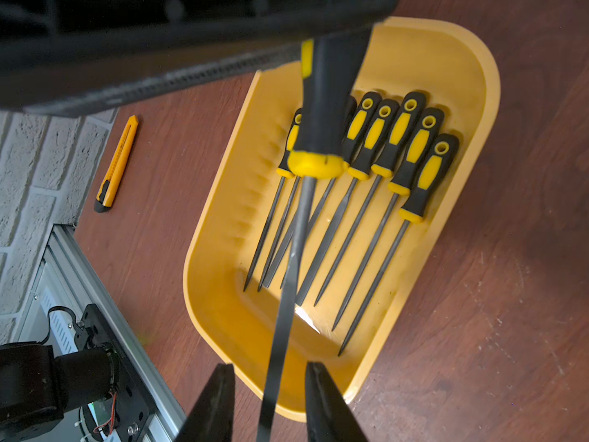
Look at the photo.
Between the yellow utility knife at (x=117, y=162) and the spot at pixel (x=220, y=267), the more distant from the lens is the yellow utility knife at (x=117, y=162).
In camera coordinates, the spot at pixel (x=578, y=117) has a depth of 0.183 metres.
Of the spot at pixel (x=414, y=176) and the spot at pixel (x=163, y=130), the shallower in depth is the spot at pixel (x=414, y=176).
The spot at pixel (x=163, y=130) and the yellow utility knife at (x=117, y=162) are 0.099 metres apart.
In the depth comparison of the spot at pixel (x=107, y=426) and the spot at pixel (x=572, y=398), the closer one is the spot at pixel (x=572, y=398).
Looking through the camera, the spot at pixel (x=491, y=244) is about 0.194 metres away.
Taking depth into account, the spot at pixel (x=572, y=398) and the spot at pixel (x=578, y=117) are 0.153 metres apart.
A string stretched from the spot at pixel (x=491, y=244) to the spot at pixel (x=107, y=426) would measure 0.480 metres.
